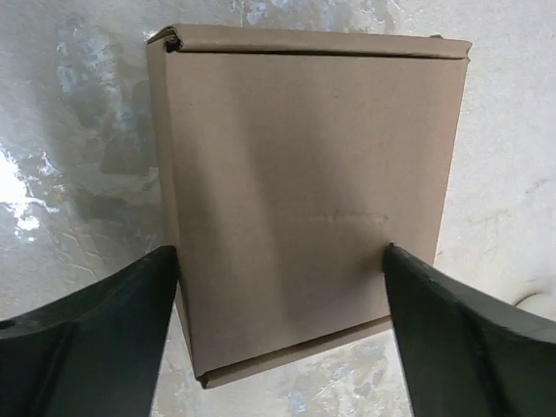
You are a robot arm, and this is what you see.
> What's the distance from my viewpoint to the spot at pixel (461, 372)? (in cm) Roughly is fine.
roughly 8 cm
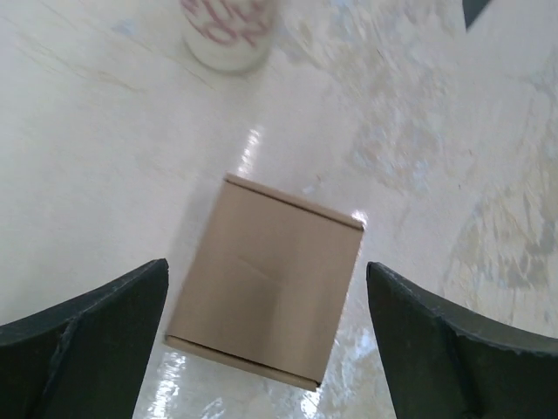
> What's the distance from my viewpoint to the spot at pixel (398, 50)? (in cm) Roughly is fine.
roughly 34 cm
